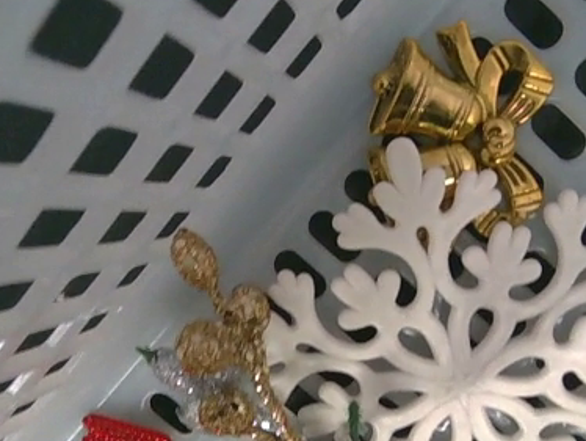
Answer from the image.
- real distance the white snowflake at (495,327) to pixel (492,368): 0.7 centimetres.
